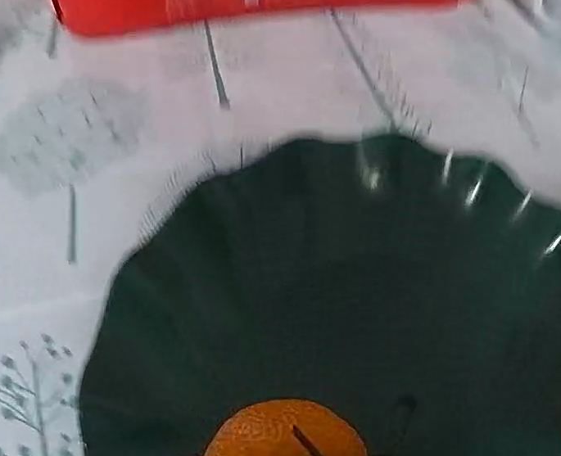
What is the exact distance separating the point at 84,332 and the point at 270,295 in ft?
0.260

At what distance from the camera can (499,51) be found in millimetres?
324

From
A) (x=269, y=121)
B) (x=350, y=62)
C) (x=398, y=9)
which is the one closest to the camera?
(x=269, y=121)

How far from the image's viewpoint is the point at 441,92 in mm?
290

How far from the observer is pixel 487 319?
204 mm

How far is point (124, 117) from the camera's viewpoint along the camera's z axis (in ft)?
0.852

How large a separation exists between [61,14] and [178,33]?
79 mm

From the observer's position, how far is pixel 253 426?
0.323 ft

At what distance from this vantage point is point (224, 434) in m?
0.100

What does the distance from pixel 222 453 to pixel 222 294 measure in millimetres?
104

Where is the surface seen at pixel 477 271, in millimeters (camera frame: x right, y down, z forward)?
(88, 17, 214)

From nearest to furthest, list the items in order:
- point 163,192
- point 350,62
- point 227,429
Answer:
point 227,429
point 163,192
point 350,62

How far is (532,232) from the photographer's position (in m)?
0.217

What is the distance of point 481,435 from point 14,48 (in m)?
0.352

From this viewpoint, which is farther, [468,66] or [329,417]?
[468,66]

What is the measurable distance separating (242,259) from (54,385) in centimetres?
9.3

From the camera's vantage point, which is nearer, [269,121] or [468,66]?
[269,121]

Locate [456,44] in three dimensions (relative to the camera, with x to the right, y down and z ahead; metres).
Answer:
(0.119, -0.133, 0.320)

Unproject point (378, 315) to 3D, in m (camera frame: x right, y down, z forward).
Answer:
(0.040, 0.035, 0.202)

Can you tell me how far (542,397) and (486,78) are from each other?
209 millimetres

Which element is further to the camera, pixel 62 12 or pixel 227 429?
pixel 62 12

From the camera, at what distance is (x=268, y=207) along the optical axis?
0.212 metres

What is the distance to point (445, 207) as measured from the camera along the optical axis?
22.3 cm
